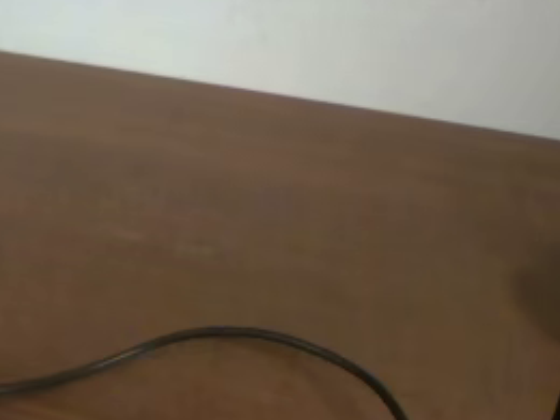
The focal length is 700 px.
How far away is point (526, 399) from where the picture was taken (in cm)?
35.5

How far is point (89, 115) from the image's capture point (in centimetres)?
55.1

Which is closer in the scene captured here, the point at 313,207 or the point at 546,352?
the point at 546,352

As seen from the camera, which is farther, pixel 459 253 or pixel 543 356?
pixel 459 253

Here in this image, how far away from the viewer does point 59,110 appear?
1.809 ft

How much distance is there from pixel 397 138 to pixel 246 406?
0.320m

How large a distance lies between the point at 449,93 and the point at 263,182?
20.8cm

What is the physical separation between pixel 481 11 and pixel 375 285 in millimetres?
278

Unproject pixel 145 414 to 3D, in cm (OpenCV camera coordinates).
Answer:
(-6.0, 9.0, 31.2)

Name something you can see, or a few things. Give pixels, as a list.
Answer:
- cable (154, 345)

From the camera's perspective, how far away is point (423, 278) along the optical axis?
427 millimetres

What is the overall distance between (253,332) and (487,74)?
0.348 m

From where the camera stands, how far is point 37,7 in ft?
2.008

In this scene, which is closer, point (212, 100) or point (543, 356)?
point (543, 356)

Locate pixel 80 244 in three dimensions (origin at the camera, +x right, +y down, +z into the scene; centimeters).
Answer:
(-11.9, 2.0, 40.9)

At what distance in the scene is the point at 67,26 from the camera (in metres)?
0.619

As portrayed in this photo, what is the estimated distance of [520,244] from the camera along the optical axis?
472mm

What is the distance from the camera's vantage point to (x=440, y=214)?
494 mm
